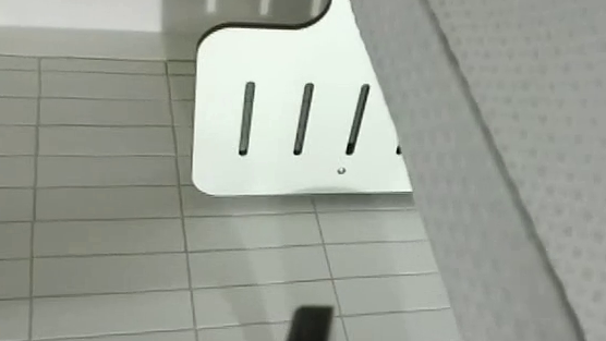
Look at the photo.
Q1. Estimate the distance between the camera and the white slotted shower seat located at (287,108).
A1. 123 centimeters

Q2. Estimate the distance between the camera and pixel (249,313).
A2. 122 centimeters

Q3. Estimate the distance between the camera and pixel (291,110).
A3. 123 centimeters

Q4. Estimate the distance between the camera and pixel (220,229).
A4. 132 centimeters

